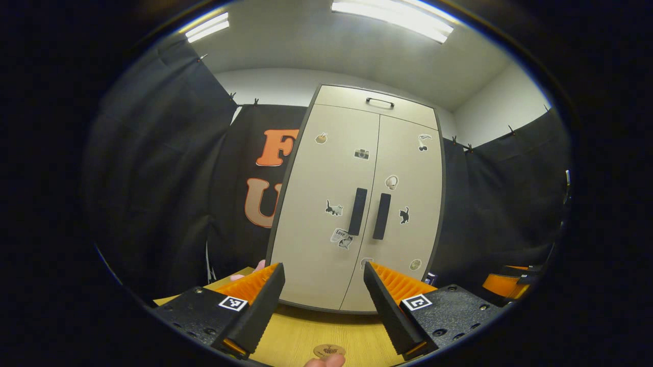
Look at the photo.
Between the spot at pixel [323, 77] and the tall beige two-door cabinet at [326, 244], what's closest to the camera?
the tall beige two-door cabinet at [326, 244]
